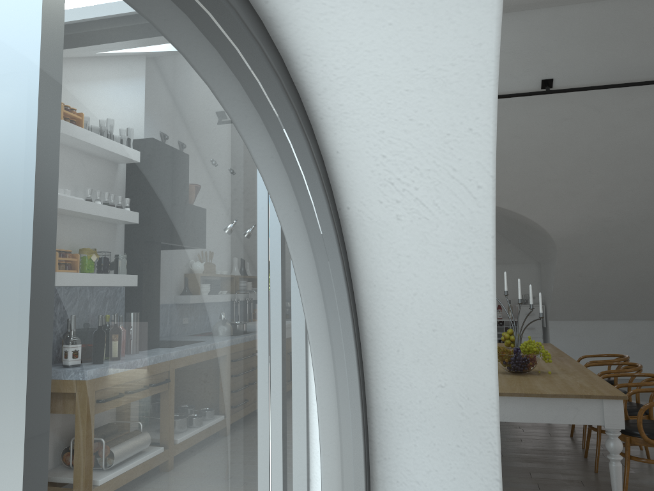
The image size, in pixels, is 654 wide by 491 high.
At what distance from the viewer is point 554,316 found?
9.16 meters

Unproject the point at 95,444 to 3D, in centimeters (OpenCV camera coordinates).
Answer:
(-1260, 1176, 3082)

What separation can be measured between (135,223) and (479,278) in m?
34.4

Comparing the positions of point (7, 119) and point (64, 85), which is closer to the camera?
point (7, 119)

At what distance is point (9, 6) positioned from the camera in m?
14.9

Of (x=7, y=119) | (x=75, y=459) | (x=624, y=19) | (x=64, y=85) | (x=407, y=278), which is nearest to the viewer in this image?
(x=407, y=278)

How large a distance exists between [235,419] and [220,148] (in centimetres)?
1474

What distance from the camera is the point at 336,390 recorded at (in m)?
12.6

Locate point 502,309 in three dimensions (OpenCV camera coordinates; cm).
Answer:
(315, 144, 1014)

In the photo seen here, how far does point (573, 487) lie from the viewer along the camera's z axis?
4144mm

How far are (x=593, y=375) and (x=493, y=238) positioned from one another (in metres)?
3.85

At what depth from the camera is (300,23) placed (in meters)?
0.64

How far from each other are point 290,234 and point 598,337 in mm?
7995

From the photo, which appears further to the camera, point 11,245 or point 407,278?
point 11,245

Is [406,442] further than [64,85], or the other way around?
[64,85]

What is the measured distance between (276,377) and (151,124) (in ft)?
75.5

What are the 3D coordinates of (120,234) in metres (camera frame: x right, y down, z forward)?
(-12.26, 0.38, 33.58)

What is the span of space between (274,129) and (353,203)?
46.5ft

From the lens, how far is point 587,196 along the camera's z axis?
7.18 m

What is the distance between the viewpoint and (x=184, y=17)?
595 inches

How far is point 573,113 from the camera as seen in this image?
20.7 feet

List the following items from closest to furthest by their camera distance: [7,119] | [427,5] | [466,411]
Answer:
[427,5] < [466,411] < [7,119]

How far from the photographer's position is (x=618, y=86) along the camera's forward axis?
19.1 feet
